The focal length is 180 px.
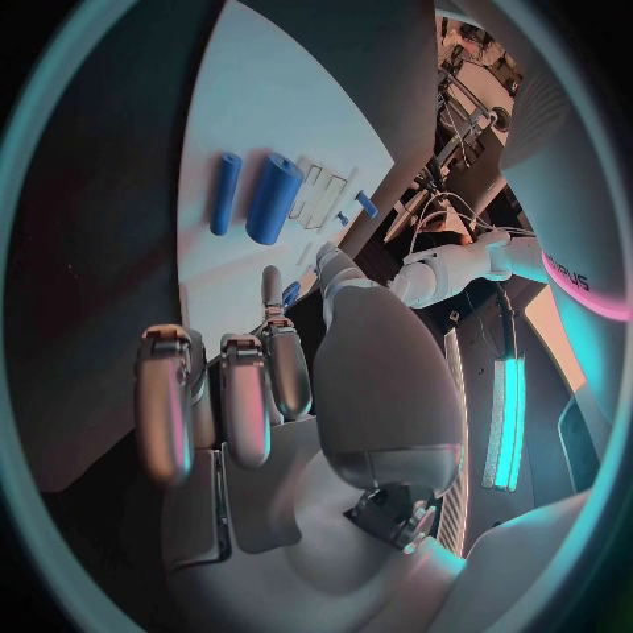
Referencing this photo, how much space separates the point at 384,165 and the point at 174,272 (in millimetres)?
368

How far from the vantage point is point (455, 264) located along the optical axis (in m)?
0.35

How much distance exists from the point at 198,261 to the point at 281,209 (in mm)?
86

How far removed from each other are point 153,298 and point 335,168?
232 millimetres

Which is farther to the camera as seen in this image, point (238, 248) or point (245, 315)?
point (245, 315)

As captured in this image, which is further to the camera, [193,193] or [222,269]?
[222,269]

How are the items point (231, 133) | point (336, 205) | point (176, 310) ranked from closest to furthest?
point (231, 133) → point (176, 310) → point (336, 205)

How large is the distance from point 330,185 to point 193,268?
16.0cm

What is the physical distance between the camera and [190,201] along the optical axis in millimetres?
96

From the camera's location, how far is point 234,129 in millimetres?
83

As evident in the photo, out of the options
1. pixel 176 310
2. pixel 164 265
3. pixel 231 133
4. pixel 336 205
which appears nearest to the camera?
pixel 231 133

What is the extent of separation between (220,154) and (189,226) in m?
0.05

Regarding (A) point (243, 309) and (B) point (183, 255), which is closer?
(B) point (183, 255)

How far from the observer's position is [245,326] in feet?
1.17

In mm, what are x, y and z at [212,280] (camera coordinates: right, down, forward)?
(-108, -32, 176)

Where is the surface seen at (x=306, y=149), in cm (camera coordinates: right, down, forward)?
(-0.5, -12.6, 14.0)

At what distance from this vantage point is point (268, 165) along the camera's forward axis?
109 mm

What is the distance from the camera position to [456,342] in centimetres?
237.2

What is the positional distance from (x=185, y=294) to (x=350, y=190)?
251mm

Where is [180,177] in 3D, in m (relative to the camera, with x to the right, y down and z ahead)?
(-0.082, -0.069, 0.080)

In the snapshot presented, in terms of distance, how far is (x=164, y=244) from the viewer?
0.340 ft

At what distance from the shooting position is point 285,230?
218 millimetres

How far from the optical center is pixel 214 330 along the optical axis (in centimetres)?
25.6
